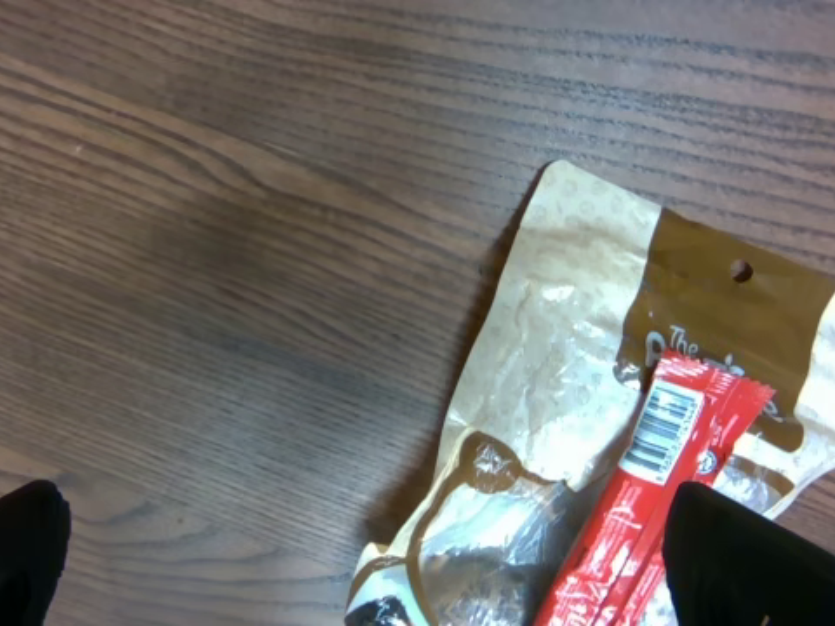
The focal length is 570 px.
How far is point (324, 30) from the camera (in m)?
0.192
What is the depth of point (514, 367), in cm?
20.2
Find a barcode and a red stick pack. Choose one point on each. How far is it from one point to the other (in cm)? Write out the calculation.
Barcode: at (670, 411), depth ≈ 17.8 cm
Red stick pack: at (705, 402), depth ≈ 17.6 cm
Gap in the image plane ≈ 1.0 cm
Depth gap = 17.8 - 17.6 = 0.2 cm
Total distance = sqrt(gap in the image plane^2 + depth gap^2) = sqrt(1.0^2 + 0.2^2) = 1.0 cm
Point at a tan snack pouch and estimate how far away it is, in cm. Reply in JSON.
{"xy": [630, 284], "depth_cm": 19.4}
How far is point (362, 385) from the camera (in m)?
0.225
